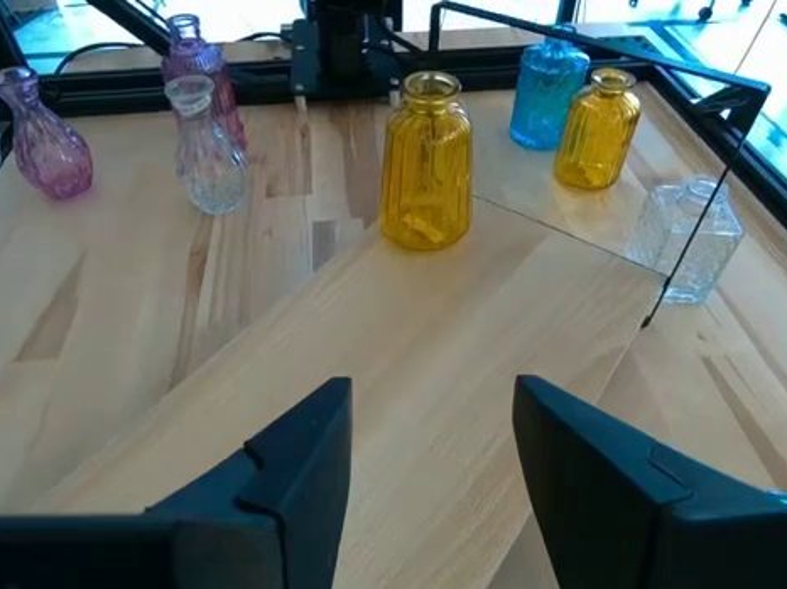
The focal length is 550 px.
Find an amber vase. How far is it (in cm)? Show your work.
Position in the image: (605, 107)
Endpoints: (582, 187), (617, 69)
Apparent size = √((617 - 582)² + (187 - 69)²) = 123 px
Physical size ≈ 10.3 cm
Depth = focal length × physical size / apparent size = 550 × 10.3 / 123 = 46.1 cm
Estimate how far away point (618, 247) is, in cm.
46.0
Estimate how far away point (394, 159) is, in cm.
35.2
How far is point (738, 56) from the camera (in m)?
2.666
